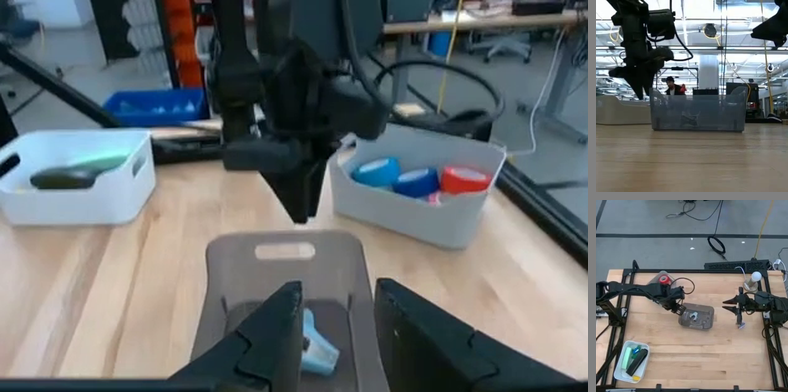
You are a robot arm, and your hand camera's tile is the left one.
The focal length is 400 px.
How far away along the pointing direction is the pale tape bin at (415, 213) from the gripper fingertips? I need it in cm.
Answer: 34.3 centimetres
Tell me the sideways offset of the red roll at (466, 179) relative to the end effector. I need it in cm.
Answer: 19.5 centimetres to the right
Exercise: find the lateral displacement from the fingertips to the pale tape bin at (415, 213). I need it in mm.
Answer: 124 millimetres to the right
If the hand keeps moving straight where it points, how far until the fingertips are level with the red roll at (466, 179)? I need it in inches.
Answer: 15.2 inches
